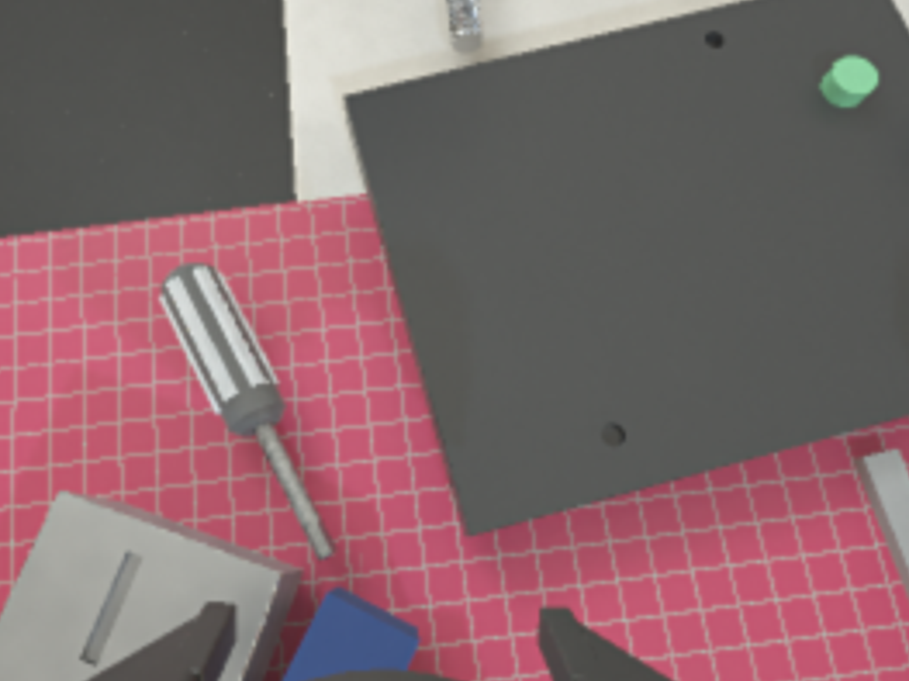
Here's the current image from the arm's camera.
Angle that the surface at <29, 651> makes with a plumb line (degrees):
90 deg
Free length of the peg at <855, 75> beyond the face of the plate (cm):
0.7 centimeters
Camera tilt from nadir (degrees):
19 deg
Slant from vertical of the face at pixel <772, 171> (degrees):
90 deg
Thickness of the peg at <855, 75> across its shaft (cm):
1.4 centimeters
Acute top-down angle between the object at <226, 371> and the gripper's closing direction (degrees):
60 deg
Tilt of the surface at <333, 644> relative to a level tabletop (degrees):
0 deg
